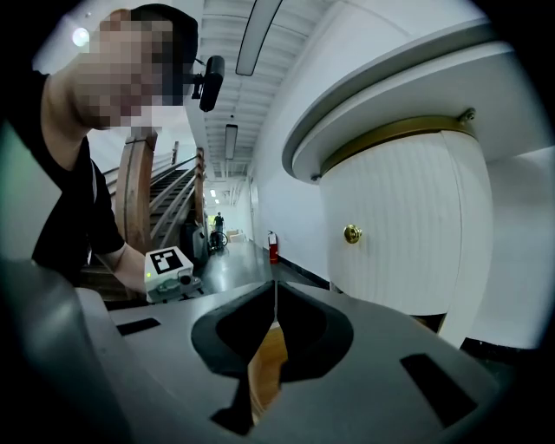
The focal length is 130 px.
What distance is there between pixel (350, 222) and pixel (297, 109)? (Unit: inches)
Approx. 57.8 inches.
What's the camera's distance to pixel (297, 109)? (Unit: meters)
Approx. 1.102 meters.
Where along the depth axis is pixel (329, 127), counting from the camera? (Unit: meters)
Approx. 0.141 meters.
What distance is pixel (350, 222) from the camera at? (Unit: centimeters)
Approx. 18.2 centimeters.
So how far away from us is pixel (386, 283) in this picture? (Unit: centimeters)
Approx. 13.4 centimeters.
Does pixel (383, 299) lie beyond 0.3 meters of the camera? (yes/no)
No.
